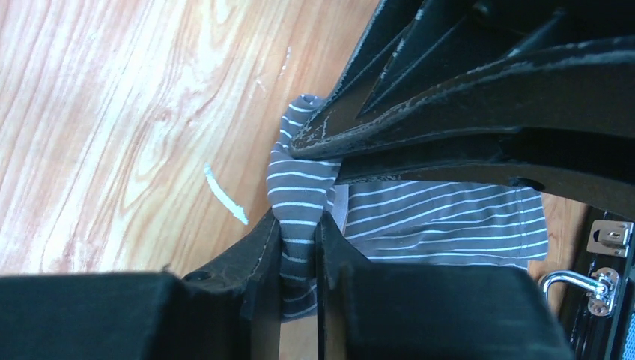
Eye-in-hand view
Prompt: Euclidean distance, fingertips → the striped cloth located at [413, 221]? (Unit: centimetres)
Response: 6.6

